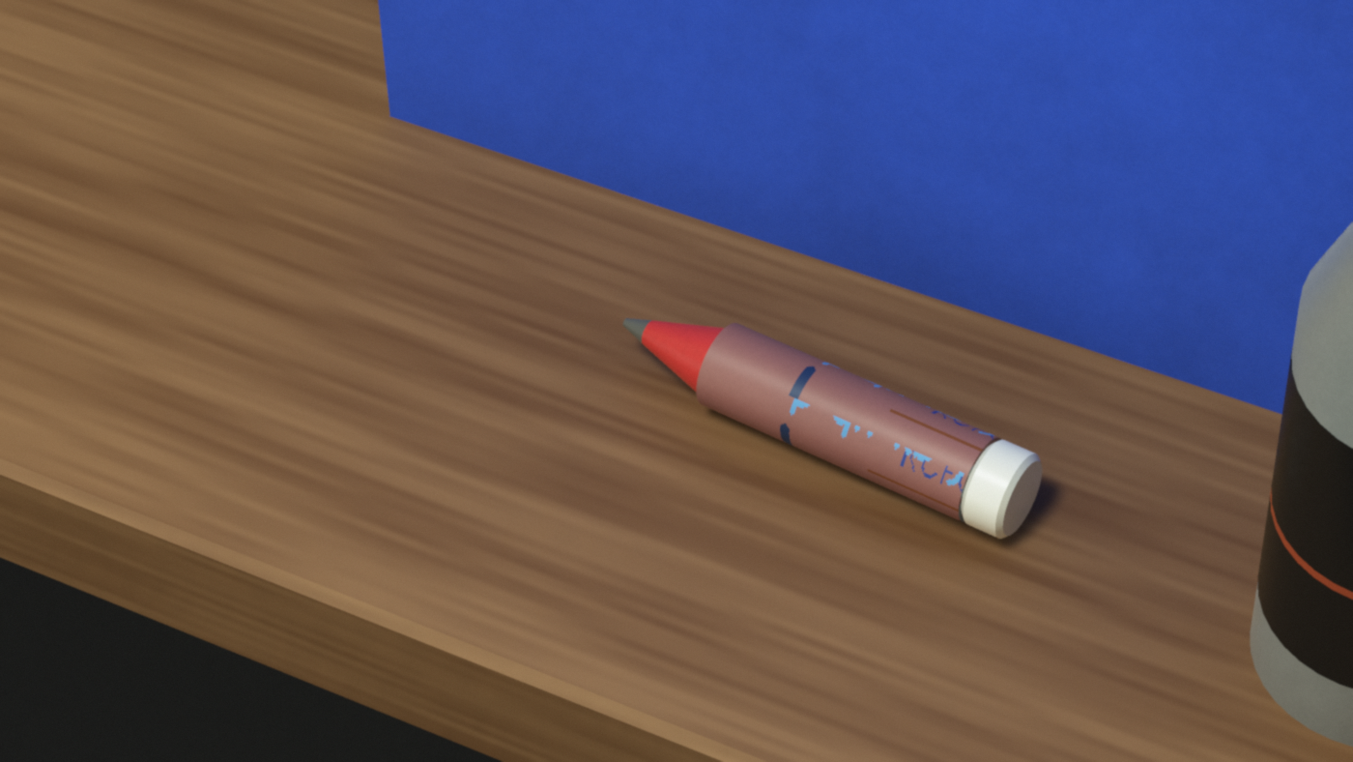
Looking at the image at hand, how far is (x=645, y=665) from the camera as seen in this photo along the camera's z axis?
2.061 ft

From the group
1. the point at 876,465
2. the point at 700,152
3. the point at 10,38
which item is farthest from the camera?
the point at 10,38

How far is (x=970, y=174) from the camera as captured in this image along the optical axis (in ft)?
2.174

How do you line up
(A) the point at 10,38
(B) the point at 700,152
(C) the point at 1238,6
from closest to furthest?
(C) the point at 1238,6 < (B) the point at 700,152 < (A) the point at 10,38

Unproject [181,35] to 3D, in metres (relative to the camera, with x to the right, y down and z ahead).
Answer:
(-0.104, -0.072, 0.748)

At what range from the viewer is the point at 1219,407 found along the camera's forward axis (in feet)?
2.193

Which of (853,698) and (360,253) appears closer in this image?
(853,698)

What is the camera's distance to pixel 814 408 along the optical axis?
25.60 inches

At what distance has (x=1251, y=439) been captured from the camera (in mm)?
663

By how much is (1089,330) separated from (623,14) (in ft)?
0.349

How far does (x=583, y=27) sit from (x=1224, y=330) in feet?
0.443

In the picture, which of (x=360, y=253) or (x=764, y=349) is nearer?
(x=764, y=349)

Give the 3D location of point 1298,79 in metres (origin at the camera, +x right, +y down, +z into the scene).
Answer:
(0.106, -0.051, 0.610)

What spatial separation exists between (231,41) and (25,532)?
126 mm

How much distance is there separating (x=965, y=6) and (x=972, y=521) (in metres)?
0.092

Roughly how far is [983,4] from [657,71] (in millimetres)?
77

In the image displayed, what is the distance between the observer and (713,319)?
68.7 cm

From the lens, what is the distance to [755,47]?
667 millimetres

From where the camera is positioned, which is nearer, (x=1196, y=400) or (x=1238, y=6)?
(x=1238, y=6)

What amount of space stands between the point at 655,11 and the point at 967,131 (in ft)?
0.211

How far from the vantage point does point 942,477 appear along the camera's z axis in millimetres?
640

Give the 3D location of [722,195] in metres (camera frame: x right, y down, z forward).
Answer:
(0.009, -0.036, 0.698)

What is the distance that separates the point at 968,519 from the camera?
642 mm
